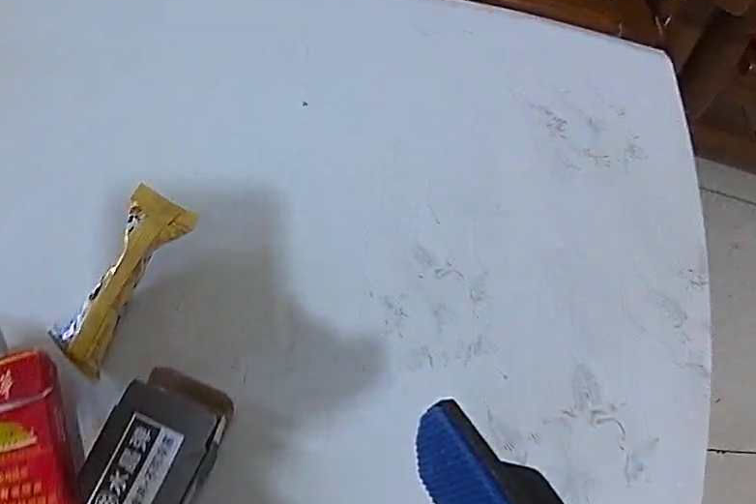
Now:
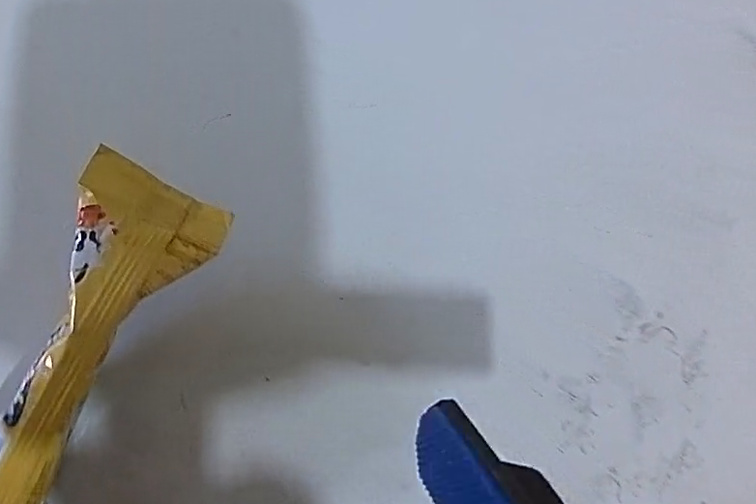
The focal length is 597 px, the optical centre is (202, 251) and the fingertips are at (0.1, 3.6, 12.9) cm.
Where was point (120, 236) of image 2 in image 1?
[148, 218]
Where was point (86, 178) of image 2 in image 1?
[134, 196]
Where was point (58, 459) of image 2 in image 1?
[112, 328]
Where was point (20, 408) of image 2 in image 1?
[96, 294]
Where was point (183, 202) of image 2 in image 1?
[177, 209]
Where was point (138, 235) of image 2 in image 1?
[156, 219]
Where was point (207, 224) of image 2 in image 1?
[188, 218]
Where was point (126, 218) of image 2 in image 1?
[151, 212]
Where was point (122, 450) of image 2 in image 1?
[146, 330]
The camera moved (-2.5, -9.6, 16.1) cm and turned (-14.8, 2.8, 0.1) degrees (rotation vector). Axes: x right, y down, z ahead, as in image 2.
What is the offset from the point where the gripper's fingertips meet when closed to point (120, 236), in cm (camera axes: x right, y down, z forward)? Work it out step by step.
In image 1: (148, 218)
Lens distortion: small
Corrected for the turn = (148, 218) rotated by (14.8, -2.8, -0.1) degrees = (115, 57)
Disparity in y = 57 - 236 = -179 px
Pixels from centre = 57 - 251 = -194 px
Depth = (focal length * move down - pixels from centre * move ahead) / disparity = (597 * (-9.6) - (-194) * 16.1) / (-179) = (-5731.2 - (-3123.4)) / (-179) = -2607.8 / (-179) = 14.6 cm
Right of the camera = (x - centre x) * depth / focal length = (120 - 202) * 14.6 / 597 = -2.0 cm
Down from the camera = (y - centre y) * depth / focal length = (236 - 251) * 14.6 / 597 = -0.4 cm
Offset = (right, down, depth) - fingertips = (-2.0, -0.4, 14.6) - (0.1, 3.6, 12.9) = (-2.1, -4.0, 1.7) cm
Would closing now pinch that exact spot? no
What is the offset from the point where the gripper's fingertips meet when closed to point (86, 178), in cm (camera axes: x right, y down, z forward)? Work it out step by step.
In image 1: (134, 196)
Lens distortion: small
Corrected for the turn = (134, 196) rotated by (14.8, -2.8, -0.1) degrees = (99, 32)
Disparity in y = 32 - 178 = -146 px
Pixels from centre = 32 - 251 = -219 px
Depth = (focal length * move down - pixels from centre * move ahead) / disparity = (597 * (-9.6) - (-219) * 16.1) / (-146) = (-5731.2 - (-3525.9)) / (-146) = -2205.3 / (-146) = 15.1 cm
Right of the camera = (x - centre x) * depth / focal length = (86 - 202) * 15.1 / 597 = -2.9 cm
Down from the camera = (y - centre y) * depth / focal length = (178 - 251) * 15.1 / 597 = -1.8 cm
Offset = (right, down, depth) - fingertips = (-2.9, -1.8, 15.1) - (0.1, 3.6, 12.9) = (-3.0, -5.4, 2.2) cm
Would closing now pinch that exact spot? no
